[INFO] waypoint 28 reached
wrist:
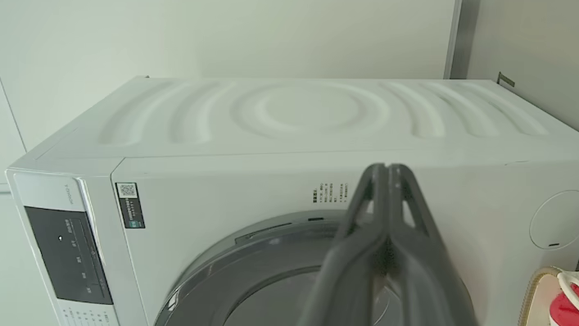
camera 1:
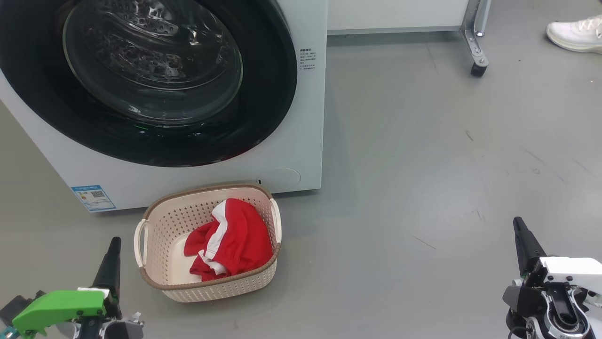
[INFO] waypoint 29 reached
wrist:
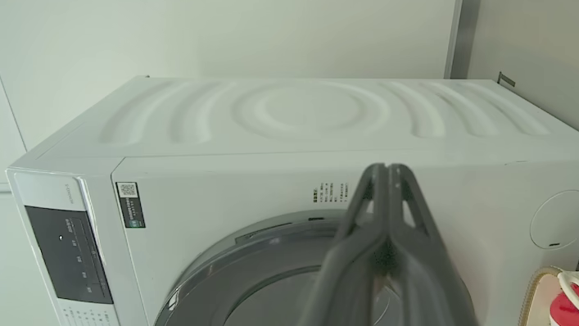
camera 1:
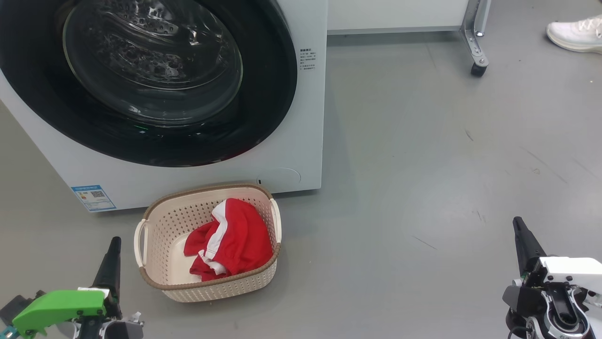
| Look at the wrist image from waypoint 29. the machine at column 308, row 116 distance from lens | 51.1 centimetres |
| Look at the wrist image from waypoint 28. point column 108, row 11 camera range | 83.9 centimetres |
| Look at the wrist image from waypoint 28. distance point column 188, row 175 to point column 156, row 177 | 2.9 centimetres |
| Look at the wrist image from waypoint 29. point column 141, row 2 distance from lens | 80.0 centimetres |
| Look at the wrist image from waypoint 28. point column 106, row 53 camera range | 87.7 centimetres |
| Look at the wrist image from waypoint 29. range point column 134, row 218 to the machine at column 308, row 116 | 21.8 centimetres |
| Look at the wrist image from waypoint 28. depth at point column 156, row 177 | 42.8 centimetres |
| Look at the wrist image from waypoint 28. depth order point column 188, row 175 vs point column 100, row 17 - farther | Point column 100, row 17 |
